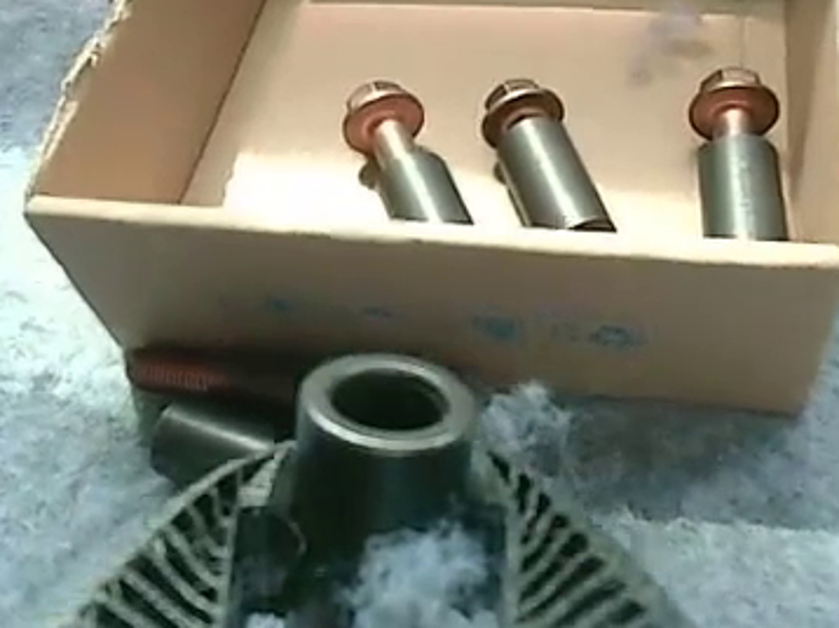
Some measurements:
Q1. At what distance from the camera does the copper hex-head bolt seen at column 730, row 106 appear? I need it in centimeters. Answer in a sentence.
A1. The copper hex-head bolt seen at column 730, row 106 has a depth from the camera of 24 centimeters.

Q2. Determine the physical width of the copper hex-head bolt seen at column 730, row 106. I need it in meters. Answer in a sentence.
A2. To fit around the copper hex-head bolt seen at column 730, row 106, the fingers should spread 0.02 meters.

